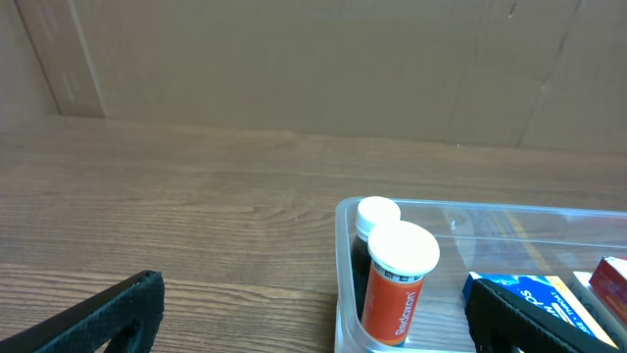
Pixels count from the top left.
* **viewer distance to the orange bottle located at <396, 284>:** 14.8 centimeters
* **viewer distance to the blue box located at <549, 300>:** 25.8 centimeters
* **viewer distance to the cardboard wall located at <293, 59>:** 54.4 centimeters
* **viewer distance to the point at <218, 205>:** 40.0 centimeters
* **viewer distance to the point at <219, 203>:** 40.4 centimeters
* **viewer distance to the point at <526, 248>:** 28.0 centimeters
